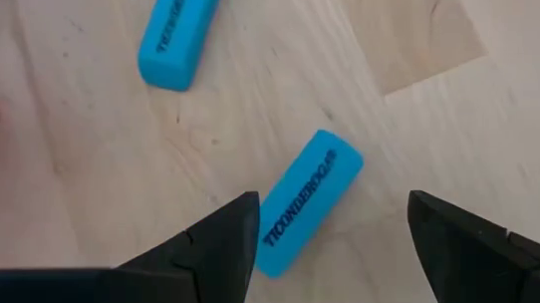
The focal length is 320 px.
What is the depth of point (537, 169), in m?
0.132
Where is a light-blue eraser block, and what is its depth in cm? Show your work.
Position in the image: (306, 192)
Opposite edges: (275, 185), (322, 220)
Apparent size = √((322 - 275)² + (220 - 185)²) = 59 px
Real size ≈ 2.3 cm
Distance = focal length · real size / apparent size = 320 · 2.3 / 59 = 12.5 cm
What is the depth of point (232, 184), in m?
0.139
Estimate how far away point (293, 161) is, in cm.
12.9
